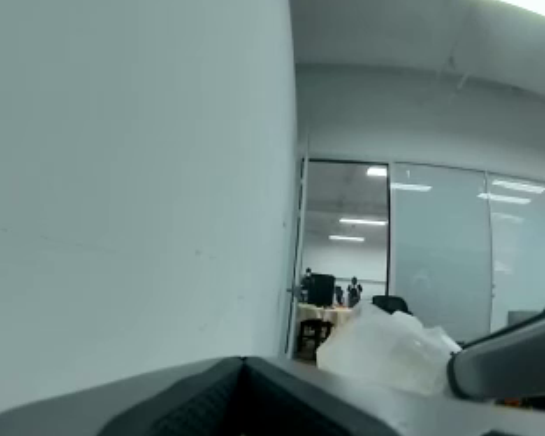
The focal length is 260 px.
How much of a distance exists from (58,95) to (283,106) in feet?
3.851

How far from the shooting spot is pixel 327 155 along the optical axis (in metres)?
2.493

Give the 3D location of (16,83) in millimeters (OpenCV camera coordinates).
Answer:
(-115, -65, 82)

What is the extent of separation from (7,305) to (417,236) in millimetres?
2702

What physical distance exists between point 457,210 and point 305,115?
5.722 ft

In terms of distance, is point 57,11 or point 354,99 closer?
point 57,11

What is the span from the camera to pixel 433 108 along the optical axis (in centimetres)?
245.0

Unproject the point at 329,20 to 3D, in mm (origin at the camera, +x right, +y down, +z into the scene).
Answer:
(554, -1790, 2119)

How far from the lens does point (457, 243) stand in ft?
7.566

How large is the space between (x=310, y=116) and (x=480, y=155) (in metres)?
1.779

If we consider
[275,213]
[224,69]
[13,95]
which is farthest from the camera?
[275,213]

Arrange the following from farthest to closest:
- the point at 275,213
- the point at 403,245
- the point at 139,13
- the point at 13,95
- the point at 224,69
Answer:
the point at 403,245 → the point at 275,213 → the point at 224,69 → the point at 139,13 → the point at 13,95

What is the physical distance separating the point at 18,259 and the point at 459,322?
2.984 metres

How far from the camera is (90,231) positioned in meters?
0.143

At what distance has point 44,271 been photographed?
0.353 ft

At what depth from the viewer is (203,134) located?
318 millimetres

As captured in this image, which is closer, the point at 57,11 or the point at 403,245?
the point at 57,11

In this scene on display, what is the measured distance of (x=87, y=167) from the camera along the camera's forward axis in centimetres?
13.7

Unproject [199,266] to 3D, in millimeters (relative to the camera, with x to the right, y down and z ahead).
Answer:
(-94, 63, 330)

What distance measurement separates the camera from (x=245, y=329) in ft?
2.098

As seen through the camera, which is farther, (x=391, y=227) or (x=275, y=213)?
(x=391, y=227)

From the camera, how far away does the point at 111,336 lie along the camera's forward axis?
0.527 ft

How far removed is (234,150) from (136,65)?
29.0 cm
